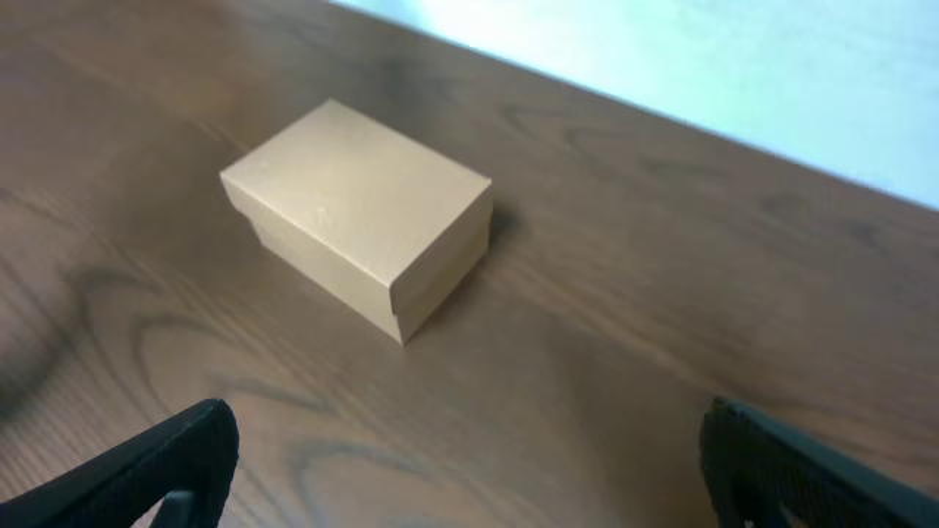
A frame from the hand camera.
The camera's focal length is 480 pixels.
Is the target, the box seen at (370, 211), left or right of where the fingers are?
left

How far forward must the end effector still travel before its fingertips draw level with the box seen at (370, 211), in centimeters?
approximately 29.3 cm

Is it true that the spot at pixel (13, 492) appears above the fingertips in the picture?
no

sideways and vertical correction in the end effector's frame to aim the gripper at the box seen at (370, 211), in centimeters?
left: 7.8 cm; down: 5.1 cm

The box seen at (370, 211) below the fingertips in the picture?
no

